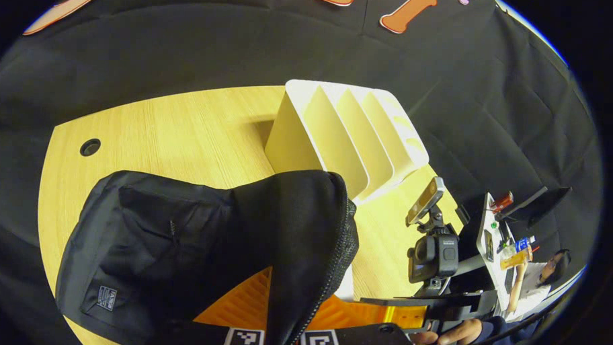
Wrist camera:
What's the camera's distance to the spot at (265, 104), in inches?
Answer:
Around 23.0 in.
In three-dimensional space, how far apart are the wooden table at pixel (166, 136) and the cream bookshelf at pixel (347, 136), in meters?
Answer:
Around 0.386 m, point to point.
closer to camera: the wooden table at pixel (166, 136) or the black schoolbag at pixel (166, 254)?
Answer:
The black schoolbag, by the look of it.
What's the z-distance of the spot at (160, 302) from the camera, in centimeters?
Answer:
It's about 17.3 cm away.
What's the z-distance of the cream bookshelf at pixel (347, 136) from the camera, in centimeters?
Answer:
The depth is 38.0 cm.
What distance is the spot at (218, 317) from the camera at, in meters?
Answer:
0.068 m from the camera.
